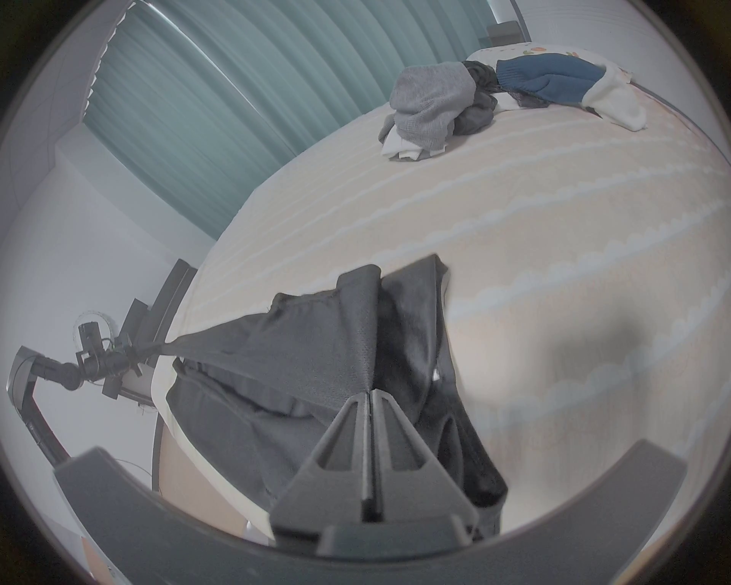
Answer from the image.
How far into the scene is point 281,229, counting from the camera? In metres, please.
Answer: 0.403
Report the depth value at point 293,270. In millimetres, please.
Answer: 280
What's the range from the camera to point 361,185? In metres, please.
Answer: 0.313
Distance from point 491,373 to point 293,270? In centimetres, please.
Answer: 26.7
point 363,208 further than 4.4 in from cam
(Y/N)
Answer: Y
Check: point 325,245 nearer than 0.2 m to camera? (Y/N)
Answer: N
